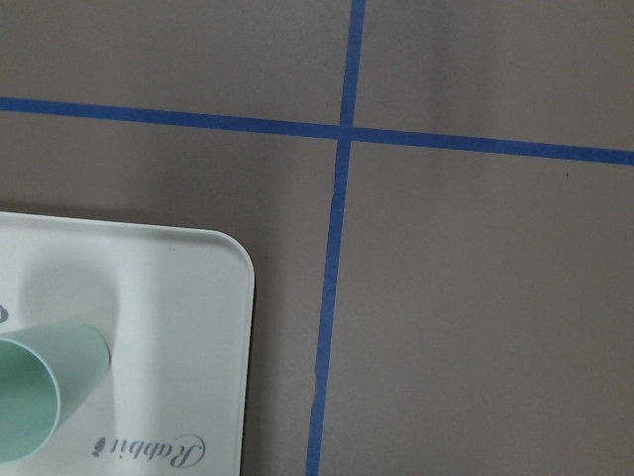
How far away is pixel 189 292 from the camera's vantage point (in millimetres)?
346

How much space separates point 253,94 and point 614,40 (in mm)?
263

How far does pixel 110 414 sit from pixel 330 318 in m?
0.186

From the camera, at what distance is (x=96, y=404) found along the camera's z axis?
354 mm

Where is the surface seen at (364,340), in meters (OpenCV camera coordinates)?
(0.036, 0.079, 0.348)

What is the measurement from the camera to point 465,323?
344 millimetres

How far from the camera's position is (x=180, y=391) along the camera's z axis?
0.351 meters

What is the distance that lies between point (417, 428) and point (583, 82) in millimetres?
284

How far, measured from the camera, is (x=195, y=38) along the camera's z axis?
335 millimetres

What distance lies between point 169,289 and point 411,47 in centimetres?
25.3

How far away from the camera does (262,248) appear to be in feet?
1.131

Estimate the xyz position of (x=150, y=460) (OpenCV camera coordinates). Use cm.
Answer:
(-13.0, 17.4, 35.4)

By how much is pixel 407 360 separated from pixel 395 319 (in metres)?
0.033

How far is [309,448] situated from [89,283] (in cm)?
21.2

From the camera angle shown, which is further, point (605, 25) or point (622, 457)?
point (622, 457)

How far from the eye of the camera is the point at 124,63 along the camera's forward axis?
338 mm

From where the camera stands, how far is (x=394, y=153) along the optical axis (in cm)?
33.7

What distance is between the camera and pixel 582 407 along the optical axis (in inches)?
13.61

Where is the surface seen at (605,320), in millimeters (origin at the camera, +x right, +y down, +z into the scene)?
(216, 63, 341)
